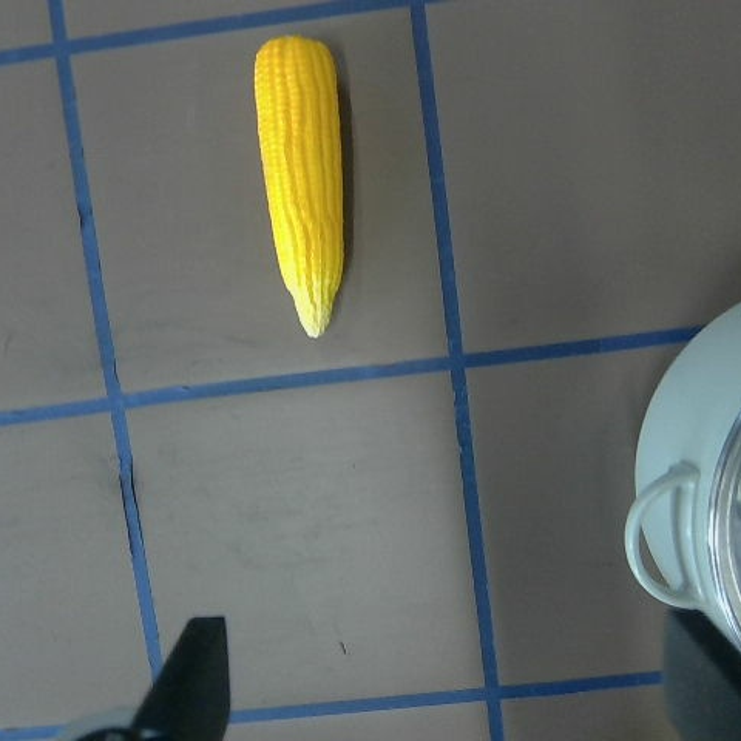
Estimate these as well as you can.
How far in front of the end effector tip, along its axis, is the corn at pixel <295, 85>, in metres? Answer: 0.287 metres
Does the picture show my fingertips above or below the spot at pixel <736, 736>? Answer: above
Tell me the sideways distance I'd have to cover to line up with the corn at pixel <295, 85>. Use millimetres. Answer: 65 millimetres to the left
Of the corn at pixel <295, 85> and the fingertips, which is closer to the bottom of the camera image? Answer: the fingertips
